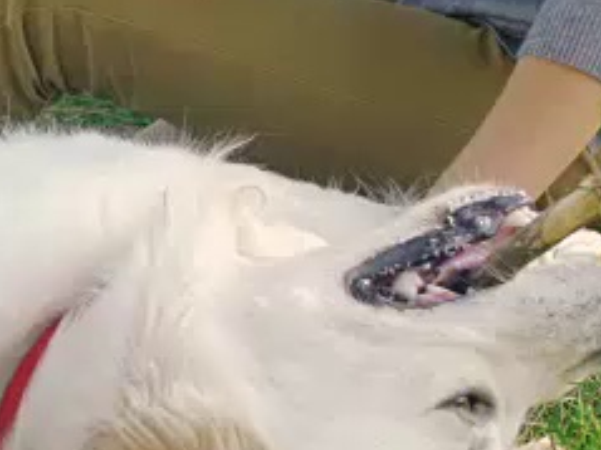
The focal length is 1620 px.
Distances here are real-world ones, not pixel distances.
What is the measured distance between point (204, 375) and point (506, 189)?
0.69 meters

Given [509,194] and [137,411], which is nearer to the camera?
[137,411]

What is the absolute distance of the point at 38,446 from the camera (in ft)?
6.07

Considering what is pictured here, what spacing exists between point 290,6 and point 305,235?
786 mm

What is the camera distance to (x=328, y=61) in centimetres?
288

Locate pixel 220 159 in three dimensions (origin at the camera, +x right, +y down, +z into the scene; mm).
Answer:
(-125, -101, 2507)

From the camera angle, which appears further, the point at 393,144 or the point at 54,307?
the point at 393,144

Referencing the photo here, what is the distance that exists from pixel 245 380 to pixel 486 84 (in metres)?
1.15

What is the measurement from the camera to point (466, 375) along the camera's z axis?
199 cm

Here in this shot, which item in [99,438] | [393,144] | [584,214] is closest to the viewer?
[99,438]

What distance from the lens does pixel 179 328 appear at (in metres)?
1.87

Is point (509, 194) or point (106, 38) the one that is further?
point (106, 38)

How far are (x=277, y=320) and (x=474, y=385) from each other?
0.25m

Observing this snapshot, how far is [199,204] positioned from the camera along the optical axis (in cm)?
214

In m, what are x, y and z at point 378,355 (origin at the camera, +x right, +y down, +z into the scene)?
(0.09, 0.16, 1.95)

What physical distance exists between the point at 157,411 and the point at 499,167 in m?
0.90

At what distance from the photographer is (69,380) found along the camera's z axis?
73.6 inches

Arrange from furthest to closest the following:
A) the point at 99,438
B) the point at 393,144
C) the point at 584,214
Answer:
the point at 393,144, the point at 584,214, the point at 99,438

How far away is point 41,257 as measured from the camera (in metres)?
2.09

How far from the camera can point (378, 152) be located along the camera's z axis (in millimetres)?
2917

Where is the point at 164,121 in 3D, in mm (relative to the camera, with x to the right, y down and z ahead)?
(-256, -195, 3040)

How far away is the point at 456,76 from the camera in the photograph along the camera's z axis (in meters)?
2.87

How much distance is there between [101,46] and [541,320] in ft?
3.88
